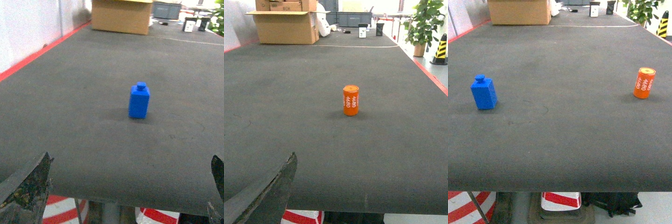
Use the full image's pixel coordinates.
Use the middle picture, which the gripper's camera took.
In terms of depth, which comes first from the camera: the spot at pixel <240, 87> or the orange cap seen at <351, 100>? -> The orange cap seen at <351, 100>.
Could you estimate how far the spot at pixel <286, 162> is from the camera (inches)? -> 3.5 in.
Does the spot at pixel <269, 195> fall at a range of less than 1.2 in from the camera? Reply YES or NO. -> NO.
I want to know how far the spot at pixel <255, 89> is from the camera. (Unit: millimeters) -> 760 mm.
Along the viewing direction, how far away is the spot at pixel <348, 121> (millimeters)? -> 531 mm.
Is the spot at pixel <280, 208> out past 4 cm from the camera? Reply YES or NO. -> YES.
